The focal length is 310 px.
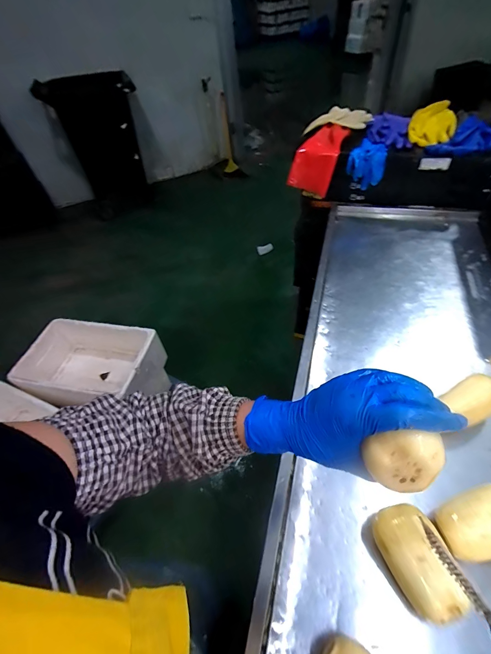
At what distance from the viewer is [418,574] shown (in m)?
0.407

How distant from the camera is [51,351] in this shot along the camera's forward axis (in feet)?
4.116

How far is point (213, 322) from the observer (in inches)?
79.35

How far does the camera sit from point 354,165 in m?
0.938

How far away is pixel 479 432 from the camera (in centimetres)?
57.1

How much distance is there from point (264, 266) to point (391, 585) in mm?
2007

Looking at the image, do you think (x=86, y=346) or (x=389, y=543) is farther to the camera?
(x=86, y=346)

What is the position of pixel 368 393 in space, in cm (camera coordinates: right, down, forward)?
(11.1, 6.0, 27.5)

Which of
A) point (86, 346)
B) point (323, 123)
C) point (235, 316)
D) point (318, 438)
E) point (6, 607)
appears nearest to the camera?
point (6, 607)

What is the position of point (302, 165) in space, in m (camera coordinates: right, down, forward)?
(0.189, -0.536, 1.014)

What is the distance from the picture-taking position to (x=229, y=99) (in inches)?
90.18

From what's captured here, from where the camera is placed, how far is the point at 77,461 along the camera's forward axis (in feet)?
0.839

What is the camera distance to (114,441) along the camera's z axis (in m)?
0.296

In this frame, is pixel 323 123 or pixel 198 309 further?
pixel 198 309

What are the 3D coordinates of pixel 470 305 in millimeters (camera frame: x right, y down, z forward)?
(557, -54, 758)

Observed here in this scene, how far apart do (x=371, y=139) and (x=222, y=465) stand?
105.9cm

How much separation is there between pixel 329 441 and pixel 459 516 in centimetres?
33.0

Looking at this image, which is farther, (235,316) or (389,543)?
(235,316)

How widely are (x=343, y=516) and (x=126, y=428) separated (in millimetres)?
395

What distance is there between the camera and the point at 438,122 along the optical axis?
936 mm

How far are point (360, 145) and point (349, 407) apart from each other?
3.164 ft

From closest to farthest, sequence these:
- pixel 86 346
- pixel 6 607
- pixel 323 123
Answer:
pixel 6 607 → pixel 323 123 → pixel 86 346

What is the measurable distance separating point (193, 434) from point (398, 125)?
117.0cm
